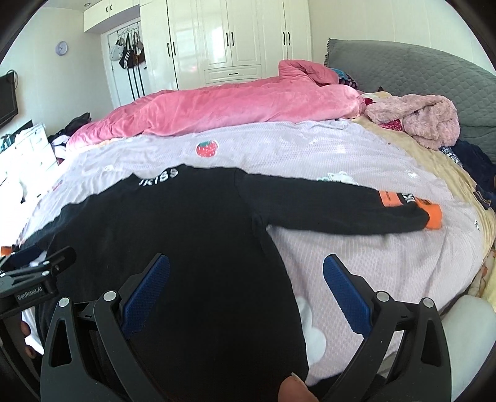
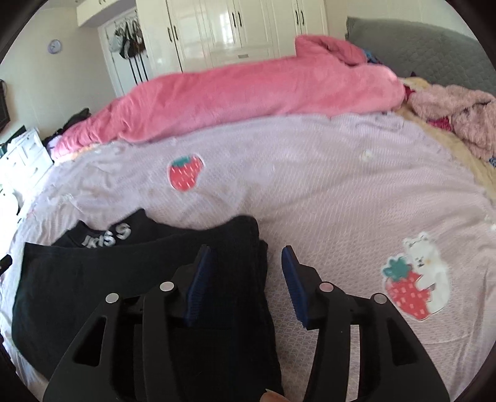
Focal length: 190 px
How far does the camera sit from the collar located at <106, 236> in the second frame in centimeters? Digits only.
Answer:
19.1
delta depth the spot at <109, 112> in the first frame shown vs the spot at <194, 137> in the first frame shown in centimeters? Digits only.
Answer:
190.1
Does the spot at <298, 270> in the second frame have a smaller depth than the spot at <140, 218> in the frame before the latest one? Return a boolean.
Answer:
True
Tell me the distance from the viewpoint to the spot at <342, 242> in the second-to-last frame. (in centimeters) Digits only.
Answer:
21.9
